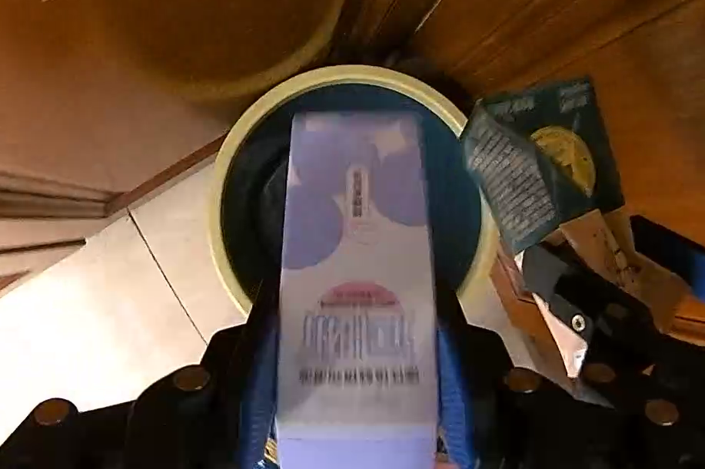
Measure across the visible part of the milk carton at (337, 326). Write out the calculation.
True size ≈ 3.3 cm
Endpoints: (281, 326), (434, 326)
Apparent size = 434 - 281 = 153 px
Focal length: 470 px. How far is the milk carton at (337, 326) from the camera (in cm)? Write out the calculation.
Distance = focal length × true size / apparent size = 470 × 3.3 / 153 = 10.1 cm
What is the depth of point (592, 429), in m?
0.060
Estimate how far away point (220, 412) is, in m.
0.069
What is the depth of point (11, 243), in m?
0.286
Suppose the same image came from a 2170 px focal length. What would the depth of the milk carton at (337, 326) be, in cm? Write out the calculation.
Distance = focal length × true size / apparent size = 2170 × 3.3 / 153 = 46.8 cm
